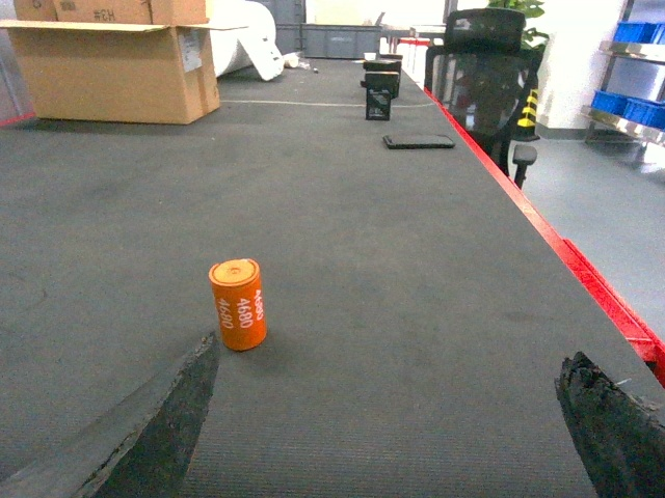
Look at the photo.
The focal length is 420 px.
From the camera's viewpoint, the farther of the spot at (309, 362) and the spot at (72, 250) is the spot at (72, 250).
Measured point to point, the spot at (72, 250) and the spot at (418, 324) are 0.475 m apart.
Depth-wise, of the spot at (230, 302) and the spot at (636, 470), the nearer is the spot at (636, 470).
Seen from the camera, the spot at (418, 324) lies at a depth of 0.448 m.
